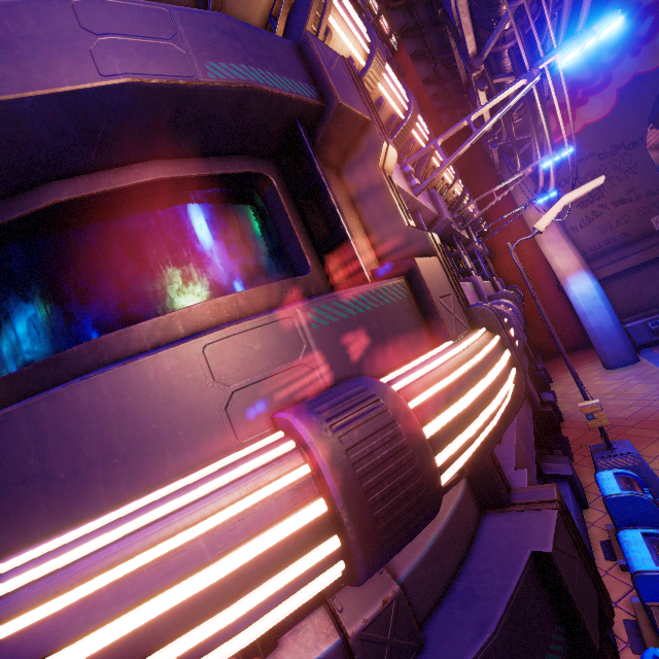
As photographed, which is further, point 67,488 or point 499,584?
point 499,584

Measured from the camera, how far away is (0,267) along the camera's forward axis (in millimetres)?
2484

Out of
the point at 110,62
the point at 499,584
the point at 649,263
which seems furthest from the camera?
the point at 649,263

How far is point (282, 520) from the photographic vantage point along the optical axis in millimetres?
1338

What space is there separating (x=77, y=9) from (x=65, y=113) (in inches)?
26.2

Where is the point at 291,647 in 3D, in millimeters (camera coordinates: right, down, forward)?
(-231, 1954, 2027)

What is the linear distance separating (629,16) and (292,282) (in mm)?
23272

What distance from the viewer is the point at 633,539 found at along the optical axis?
4418 millimetres

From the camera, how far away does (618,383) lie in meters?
12.3

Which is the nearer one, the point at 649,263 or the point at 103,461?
the point at 103,461

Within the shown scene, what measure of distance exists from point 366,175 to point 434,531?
3309mm

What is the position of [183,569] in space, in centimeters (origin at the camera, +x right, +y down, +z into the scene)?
(-53, 88, 120)

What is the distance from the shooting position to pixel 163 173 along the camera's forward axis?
2.54m

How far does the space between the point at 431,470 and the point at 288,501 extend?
0.70 m

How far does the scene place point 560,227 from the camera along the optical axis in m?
15.8

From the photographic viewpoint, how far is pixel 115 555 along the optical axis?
119cm

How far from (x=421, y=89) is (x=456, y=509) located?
26.1 meters

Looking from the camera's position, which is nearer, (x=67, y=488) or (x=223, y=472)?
(x=223, y=472)

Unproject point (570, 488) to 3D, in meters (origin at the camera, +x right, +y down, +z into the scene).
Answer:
(5.06, 3.34, 6.91)

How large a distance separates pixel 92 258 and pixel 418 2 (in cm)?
1352

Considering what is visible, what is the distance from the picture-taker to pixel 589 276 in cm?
1414

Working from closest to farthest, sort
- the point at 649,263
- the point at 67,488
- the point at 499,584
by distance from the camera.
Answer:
the point at 67,488 → the point at 499,584 → the point at 649,263

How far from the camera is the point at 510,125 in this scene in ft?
32.3
